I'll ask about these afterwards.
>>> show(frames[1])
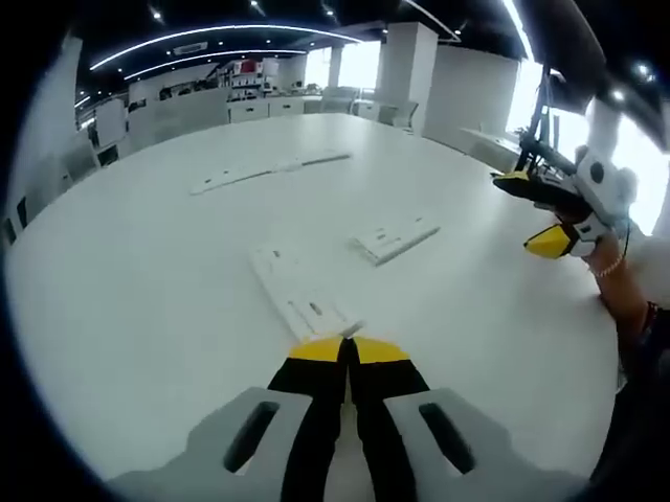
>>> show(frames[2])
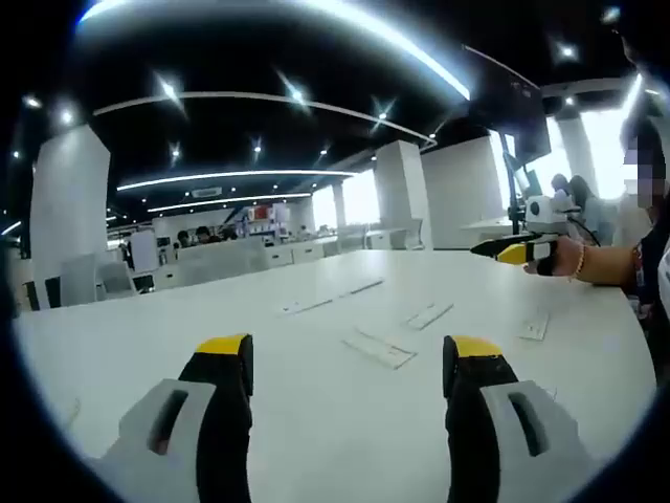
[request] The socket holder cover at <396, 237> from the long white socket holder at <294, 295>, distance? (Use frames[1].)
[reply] Estimated: 12.4 centimetres.
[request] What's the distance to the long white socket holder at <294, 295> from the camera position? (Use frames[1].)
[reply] I'd estimate 16.1 centimetres.
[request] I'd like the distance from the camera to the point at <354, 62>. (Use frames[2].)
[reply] The camera is 200.8 centimetres from the point at <354, 62>.
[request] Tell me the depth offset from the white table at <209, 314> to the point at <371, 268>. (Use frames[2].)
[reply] Roughly 37.4 centimetres farther from the camera.
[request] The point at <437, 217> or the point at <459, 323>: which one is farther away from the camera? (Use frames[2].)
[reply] The farther one is the point at <437, 217>.
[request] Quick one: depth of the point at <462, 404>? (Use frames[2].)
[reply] Depth: 6.0 centimetres.
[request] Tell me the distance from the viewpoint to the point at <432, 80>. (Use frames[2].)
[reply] Depth: 232.6 centimetres.
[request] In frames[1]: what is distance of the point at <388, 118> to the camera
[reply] Roughly 304.0 centimetres from the viewpoint.
